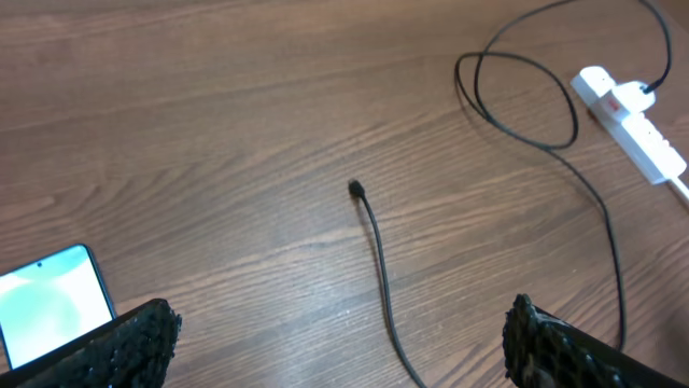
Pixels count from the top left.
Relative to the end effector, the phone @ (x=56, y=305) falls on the left.
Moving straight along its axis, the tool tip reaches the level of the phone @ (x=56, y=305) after 150 mm.
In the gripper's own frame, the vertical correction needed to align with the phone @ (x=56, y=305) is 140 mm down.
